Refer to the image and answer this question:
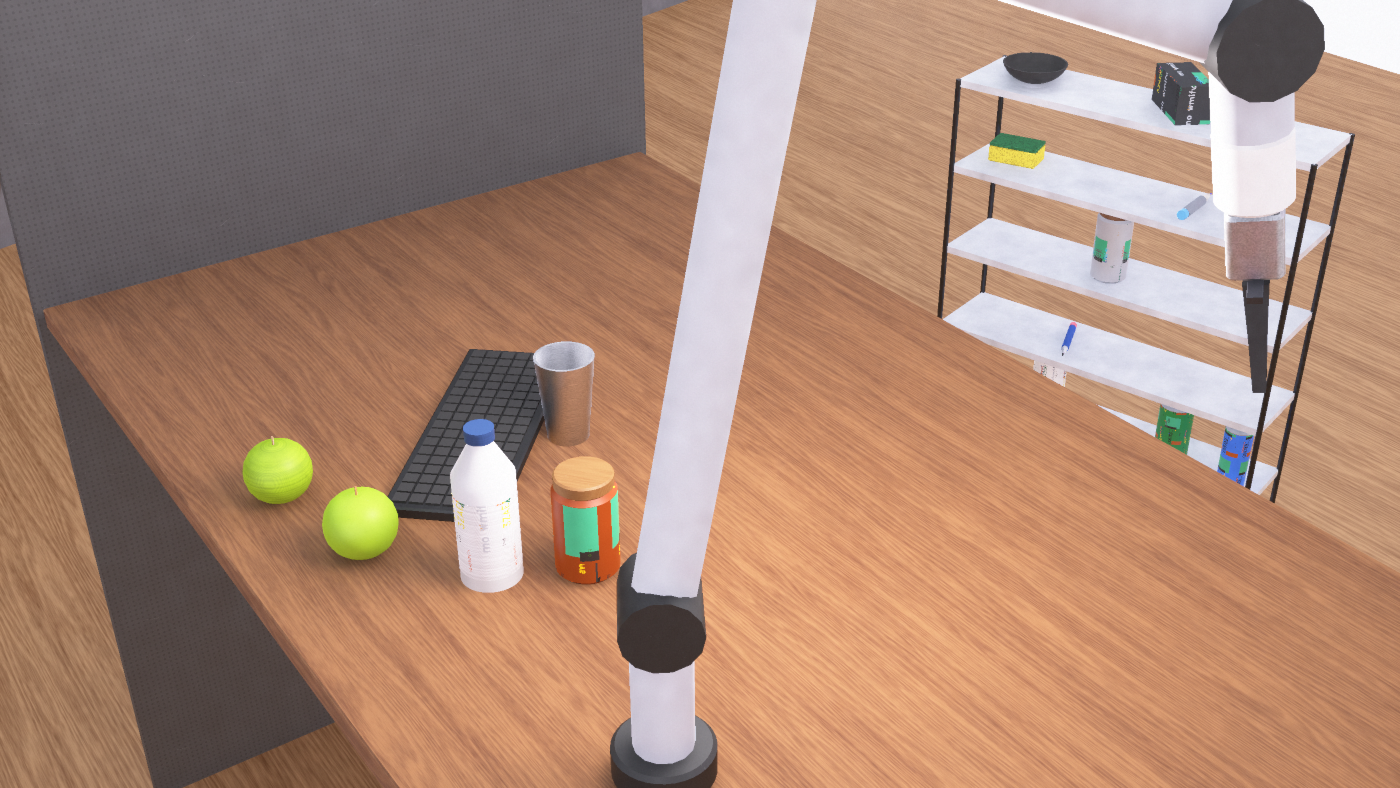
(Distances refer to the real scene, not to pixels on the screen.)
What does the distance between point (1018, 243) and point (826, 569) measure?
1.696 meters

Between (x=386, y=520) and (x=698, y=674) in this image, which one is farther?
(x=386, y=520)

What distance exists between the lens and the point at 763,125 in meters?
1.035

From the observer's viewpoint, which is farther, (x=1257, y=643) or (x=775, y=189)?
(x=1257, y=643)

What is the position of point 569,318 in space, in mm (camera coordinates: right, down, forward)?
(-175, -101, 2090)

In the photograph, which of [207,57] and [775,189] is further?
[207,57]

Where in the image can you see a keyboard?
(465,399)

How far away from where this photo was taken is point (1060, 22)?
615.3cm

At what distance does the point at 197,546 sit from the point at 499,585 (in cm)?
102.4

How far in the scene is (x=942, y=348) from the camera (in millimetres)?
2012

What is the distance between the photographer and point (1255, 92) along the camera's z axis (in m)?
1.019

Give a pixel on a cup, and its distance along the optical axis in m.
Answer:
(565, 390), 1.768 m

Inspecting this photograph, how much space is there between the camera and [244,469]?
1693mm

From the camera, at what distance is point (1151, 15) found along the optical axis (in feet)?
3.292

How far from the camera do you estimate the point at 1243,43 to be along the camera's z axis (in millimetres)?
1002

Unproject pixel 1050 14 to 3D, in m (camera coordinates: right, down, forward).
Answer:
(0.228, -0.247, 1.018)

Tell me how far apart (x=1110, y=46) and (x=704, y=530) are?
16.840ft

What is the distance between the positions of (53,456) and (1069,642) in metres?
2.673

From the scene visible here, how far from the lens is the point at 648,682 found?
1277 millimetres
